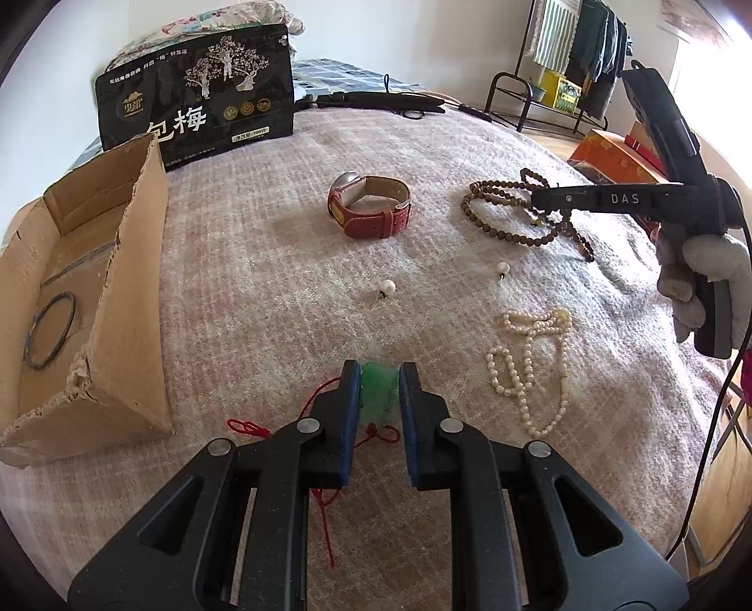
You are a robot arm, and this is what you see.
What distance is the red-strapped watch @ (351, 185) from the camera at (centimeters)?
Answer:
roughly 20.1cm
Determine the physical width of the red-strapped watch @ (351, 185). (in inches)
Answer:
roughly 2.3in
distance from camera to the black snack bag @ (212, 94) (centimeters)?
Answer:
roughly 22.3cm
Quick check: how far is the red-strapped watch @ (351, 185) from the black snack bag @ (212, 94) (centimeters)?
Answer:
roughly 21.8cm
